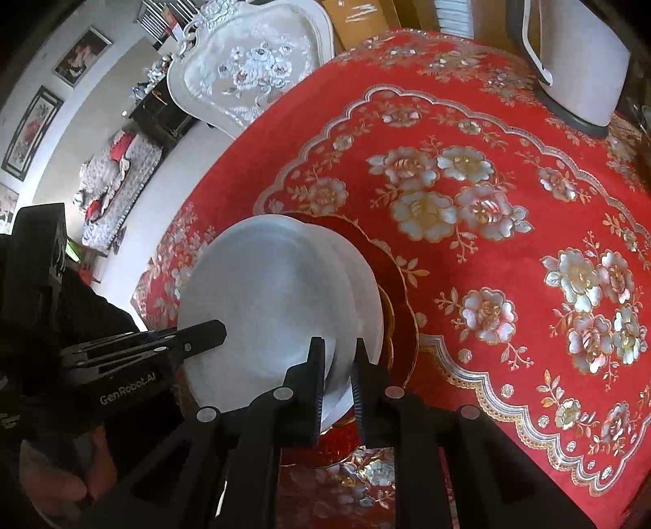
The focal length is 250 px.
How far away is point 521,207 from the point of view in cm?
17.9

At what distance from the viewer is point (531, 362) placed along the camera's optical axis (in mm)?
145

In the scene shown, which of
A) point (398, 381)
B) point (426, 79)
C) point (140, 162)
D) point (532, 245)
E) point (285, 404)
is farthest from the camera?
point (140, 162)

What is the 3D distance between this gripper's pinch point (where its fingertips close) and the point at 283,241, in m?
0.067

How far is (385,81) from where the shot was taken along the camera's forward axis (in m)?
0.289

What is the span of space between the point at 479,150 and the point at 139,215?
311.3cm

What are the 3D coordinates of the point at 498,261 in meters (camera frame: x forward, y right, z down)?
(0.178, 0.140, -0.016)

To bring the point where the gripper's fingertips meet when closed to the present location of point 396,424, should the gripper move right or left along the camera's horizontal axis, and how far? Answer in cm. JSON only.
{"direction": "right", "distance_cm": 1.9}

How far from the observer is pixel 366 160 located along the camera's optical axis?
0.832 ft

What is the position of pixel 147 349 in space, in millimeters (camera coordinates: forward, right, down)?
(98, -94, 35)

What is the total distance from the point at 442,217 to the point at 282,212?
0.171m

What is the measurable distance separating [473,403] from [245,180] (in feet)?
1.210

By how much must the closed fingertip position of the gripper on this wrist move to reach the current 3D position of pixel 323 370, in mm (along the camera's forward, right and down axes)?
(-33, -4, 0)

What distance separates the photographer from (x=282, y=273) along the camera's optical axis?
16.2 cm

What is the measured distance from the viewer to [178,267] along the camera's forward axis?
32.4 centimetres

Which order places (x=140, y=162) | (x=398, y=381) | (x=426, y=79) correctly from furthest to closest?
(x=140, y=162)
(x=426, y=79)
(x=398, y=381)

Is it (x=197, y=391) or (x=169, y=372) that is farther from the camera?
(x=197, y=391)

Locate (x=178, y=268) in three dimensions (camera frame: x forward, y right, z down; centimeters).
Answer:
(32.4, -22.9, -1.7)

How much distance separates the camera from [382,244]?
0.719 ft

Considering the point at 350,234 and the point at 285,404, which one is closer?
the point at 285,404

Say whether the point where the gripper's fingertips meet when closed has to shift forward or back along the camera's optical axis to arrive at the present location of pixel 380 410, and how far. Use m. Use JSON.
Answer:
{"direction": "back", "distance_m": 0.056}

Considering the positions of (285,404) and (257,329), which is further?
(257,329)

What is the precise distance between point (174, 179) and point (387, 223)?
8.571 feet

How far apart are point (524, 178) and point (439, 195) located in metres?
0.101

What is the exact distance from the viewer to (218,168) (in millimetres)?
362

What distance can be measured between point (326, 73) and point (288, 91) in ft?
0.266

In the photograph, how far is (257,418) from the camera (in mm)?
65
